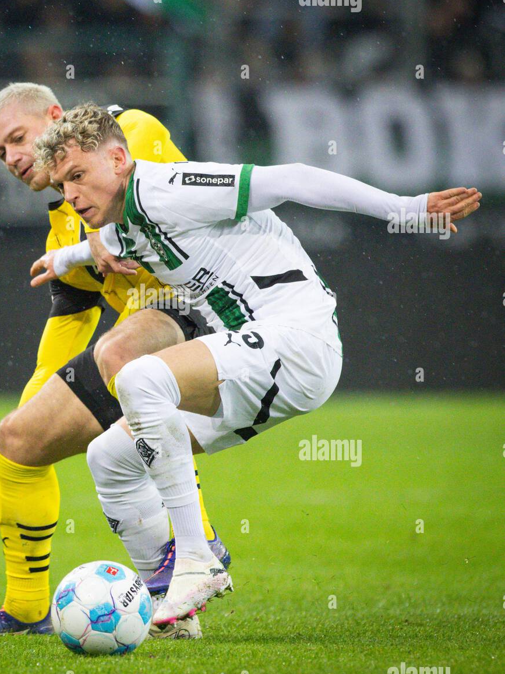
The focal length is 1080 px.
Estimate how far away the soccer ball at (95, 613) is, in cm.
323.2
